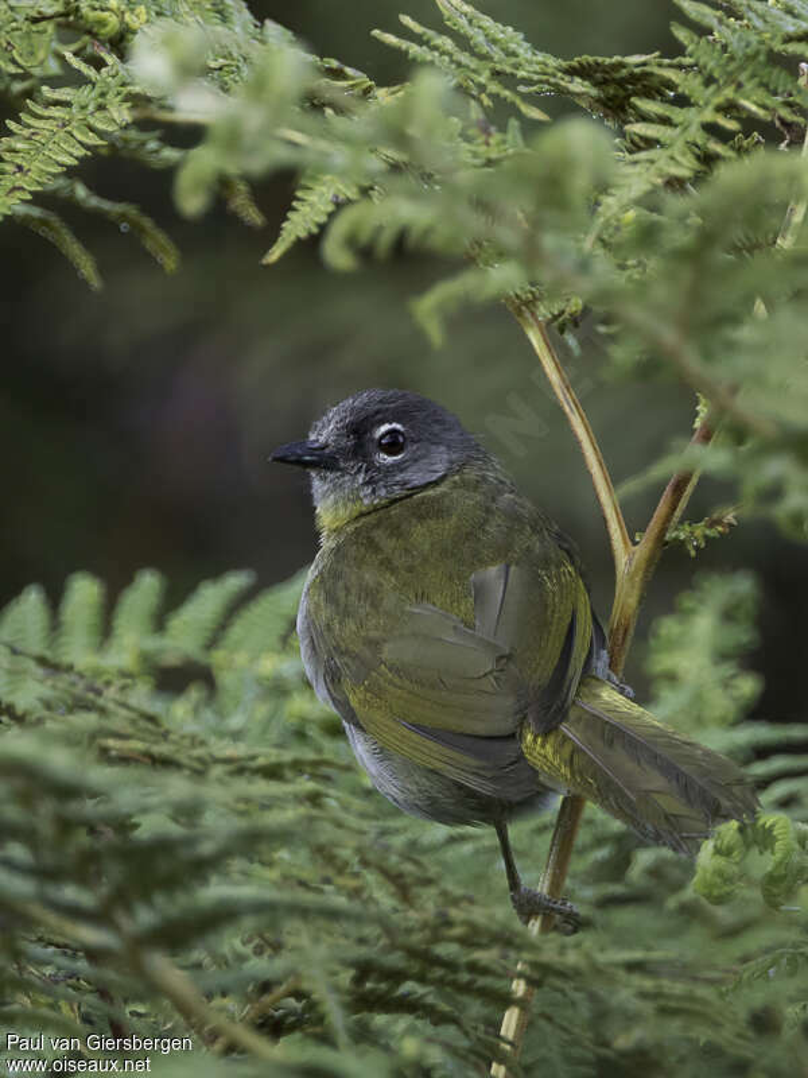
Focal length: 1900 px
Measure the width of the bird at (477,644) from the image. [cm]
approximately 6.5cm
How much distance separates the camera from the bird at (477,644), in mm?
approximately 423mm
